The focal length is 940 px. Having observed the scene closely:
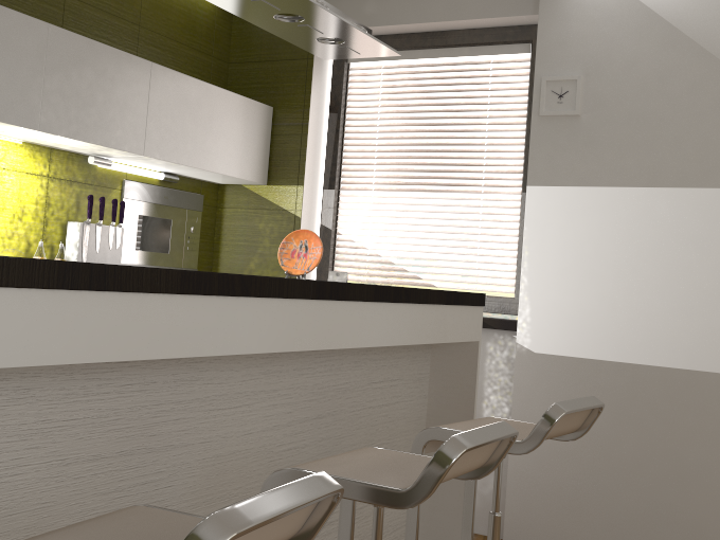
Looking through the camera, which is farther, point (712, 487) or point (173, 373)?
point (712, 487)

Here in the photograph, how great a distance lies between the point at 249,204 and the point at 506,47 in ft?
5.28

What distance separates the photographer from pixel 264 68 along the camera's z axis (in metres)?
5.18

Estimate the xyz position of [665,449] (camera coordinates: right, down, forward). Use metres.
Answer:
(1.28, 0.75, 4.08)

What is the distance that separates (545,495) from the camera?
429 cm

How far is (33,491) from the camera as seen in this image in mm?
1986

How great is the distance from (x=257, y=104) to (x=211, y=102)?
43 centimetres

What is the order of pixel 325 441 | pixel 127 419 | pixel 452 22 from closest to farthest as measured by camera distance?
1. pixel 127 419
2. pixel 325 441
3. pixel 452 22

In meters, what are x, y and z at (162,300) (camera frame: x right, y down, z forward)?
(-0.43, 0.07, 2.01)

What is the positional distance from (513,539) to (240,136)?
2.37 meters

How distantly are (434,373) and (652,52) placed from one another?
5.56 feet

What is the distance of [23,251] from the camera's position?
13.1 ft

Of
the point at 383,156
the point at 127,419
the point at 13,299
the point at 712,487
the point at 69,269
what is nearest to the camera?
the point at 13,299

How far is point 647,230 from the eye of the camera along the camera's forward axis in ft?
13.6

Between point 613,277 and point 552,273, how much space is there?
268 millimetres

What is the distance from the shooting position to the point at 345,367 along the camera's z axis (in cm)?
328

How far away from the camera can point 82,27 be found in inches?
166

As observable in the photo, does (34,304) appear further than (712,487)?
No

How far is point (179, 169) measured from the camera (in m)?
4.66

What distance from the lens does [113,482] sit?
2.22 meters

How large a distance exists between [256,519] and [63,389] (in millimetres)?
1036

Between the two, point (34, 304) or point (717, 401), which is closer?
point (34, 304)

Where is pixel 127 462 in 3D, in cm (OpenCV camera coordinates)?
(-56, 47, 226)
